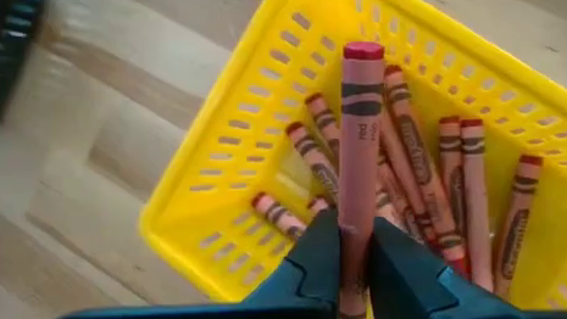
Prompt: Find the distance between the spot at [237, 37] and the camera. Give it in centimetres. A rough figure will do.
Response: 19 cm.

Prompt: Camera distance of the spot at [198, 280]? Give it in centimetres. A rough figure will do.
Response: 14 cm.

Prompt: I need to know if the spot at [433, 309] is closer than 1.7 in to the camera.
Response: No.

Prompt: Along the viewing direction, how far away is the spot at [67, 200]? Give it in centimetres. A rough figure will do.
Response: 22 cm.

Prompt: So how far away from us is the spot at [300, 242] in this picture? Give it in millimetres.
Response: 85 mm.

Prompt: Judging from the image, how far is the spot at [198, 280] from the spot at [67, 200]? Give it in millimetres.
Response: 123 mm.

